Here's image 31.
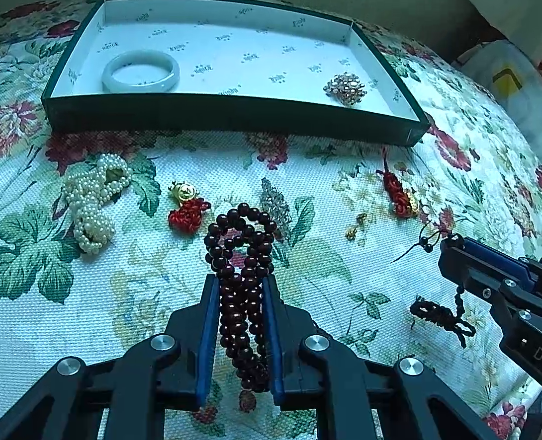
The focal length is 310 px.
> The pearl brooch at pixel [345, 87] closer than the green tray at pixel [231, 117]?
Nope
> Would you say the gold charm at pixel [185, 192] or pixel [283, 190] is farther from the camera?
Pixel [283, 190]
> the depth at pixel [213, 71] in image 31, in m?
Approx. 0.259 meters
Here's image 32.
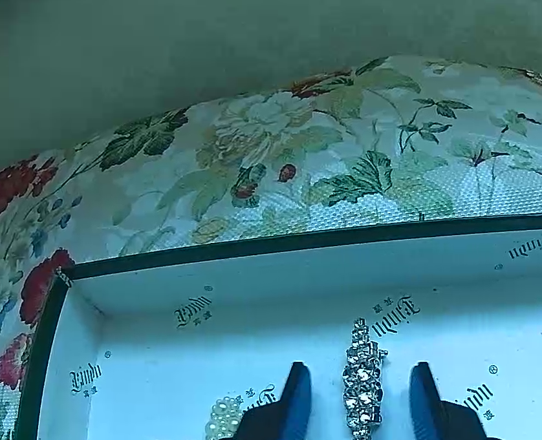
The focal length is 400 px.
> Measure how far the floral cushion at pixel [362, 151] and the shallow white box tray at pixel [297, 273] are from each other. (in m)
Approx. 0.089 meters
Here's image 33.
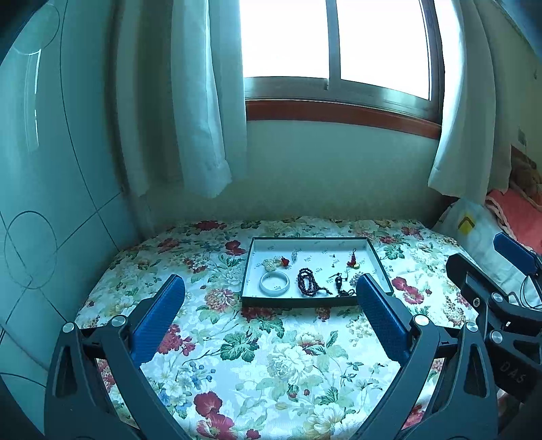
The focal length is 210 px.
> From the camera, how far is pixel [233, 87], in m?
Approx. 0.502 meters
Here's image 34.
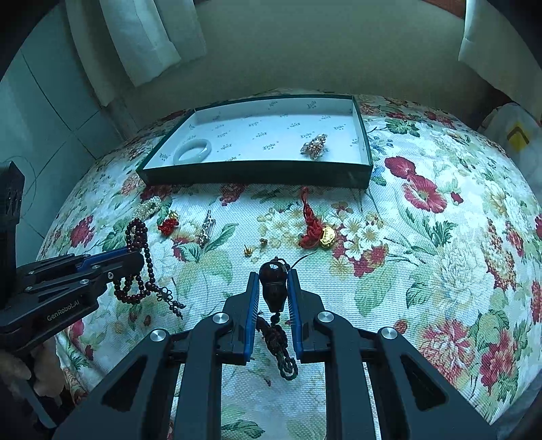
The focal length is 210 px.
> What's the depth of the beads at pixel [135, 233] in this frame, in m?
Approx. 0.157 meters
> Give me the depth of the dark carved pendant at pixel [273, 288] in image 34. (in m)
Approx. 0.113 meters
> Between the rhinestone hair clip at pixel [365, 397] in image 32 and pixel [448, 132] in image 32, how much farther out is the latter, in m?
Approx. 0.082 meters
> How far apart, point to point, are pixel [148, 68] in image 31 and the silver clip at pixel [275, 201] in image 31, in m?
Approx. 0.176 meters
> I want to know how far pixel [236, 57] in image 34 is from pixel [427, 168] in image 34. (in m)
Approx. 0.565 meters
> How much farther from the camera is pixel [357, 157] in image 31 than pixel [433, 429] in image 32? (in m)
0.176 meters
